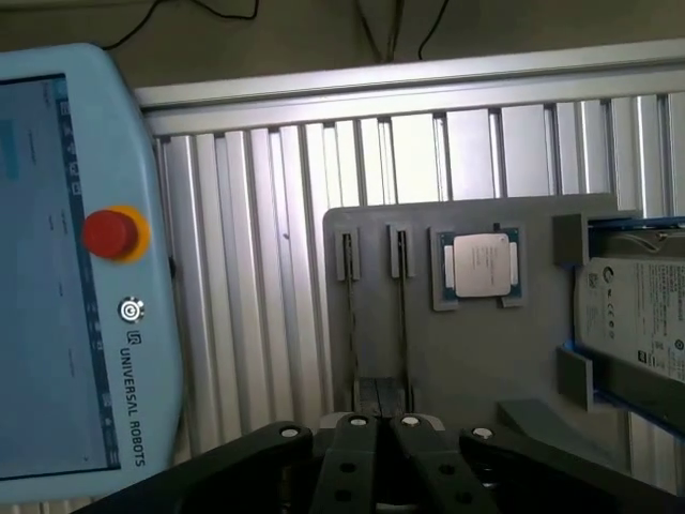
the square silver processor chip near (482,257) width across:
3.8cm
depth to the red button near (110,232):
24.8cm
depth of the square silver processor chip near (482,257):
28.3cm
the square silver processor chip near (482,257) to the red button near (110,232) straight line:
23.4cm
